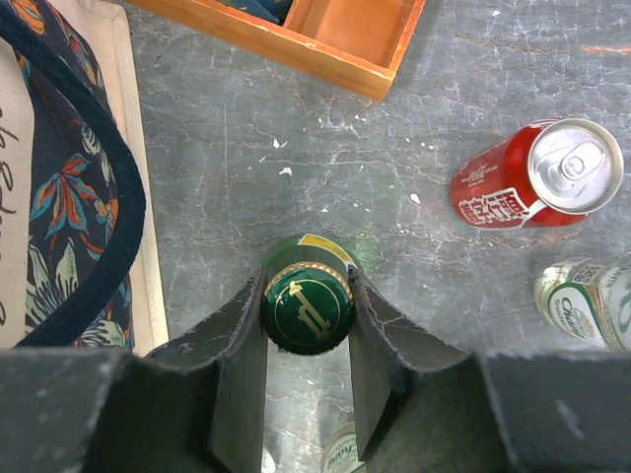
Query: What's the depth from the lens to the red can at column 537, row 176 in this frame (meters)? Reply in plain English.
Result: The camera is separated from the red can at column 537, row 176 by 0.213 meters.
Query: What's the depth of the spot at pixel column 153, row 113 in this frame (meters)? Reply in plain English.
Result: The camera is separated from the spot at pixel column 153, row 113 by 0.323 meters.
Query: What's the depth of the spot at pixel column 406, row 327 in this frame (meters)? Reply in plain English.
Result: The camera is separated from the spot at pixel column 406, row 327 by 0.091 meters.
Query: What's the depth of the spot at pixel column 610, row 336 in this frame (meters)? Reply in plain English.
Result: The camera is separated from the spot at pixel column 610, row 336 by 0.239 meters.
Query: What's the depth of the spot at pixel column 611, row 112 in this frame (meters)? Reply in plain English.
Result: The camera is separated from the spot at pixel column 611, row 112 by 0.328 meters.
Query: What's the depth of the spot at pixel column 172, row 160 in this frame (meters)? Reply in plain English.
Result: The camera is separated from the spot at pixel column 172, row 160 by 0.323 meters.
